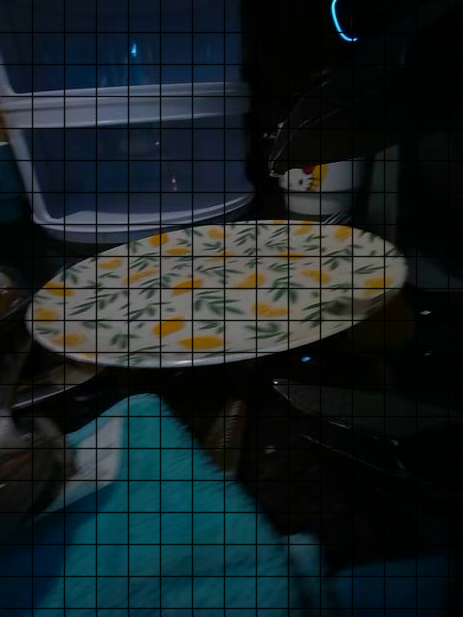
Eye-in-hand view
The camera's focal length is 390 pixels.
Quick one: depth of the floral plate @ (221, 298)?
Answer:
About 0.215 metres
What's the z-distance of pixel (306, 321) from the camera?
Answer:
About 0.177 metres
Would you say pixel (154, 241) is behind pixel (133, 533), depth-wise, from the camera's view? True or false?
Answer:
True
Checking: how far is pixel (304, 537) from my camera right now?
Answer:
About 0.086 metres
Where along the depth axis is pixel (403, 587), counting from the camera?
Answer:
About 0.082 metres
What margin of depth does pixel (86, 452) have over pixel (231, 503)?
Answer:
About 0.037 metres
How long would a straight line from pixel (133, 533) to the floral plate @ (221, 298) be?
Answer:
About 0.136 metres
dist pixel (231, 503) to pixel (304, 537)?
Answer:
About 0.018 metres
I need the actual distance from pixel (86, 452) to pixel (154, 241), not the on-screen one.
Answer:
About 0.203 metres
